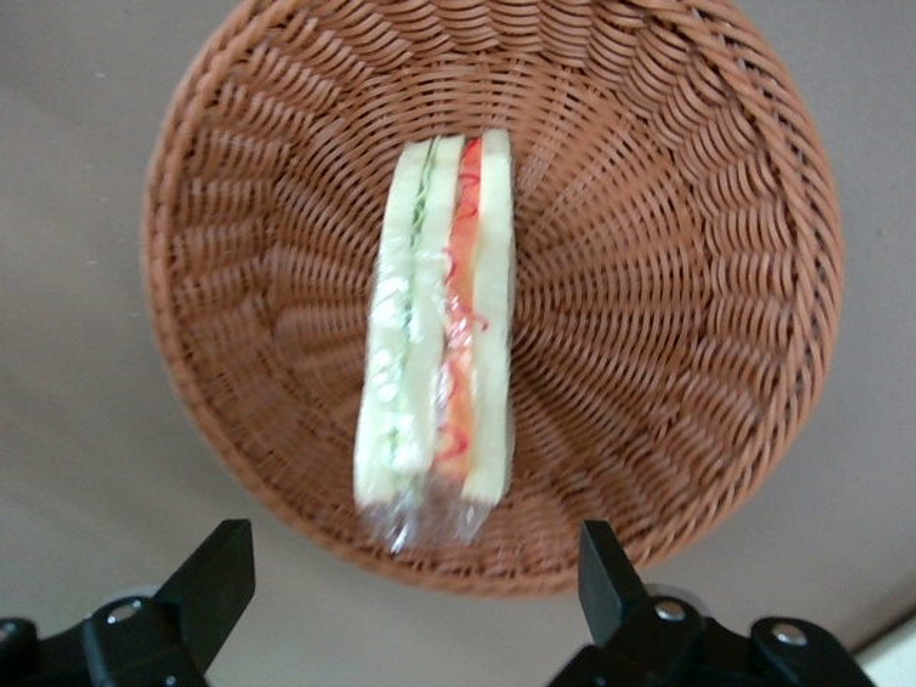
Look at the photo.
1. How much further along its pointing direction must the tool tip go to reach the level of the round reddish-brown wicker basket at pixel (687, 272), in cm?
10.1 cm.
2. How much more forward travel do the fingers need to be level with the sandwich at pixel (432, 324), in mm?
39 mm.
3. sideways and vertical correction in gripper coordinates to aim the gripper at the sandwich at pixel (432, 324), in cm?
Right: 0.2 cm, up: 5.6 cm.
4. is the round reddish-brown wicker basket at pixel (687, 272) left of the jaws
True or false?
False.
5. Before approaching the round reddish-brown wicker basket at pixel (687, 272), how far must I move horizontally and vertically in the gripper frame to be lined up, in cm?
Right: 11.5 cm, up: 7.2 cm.
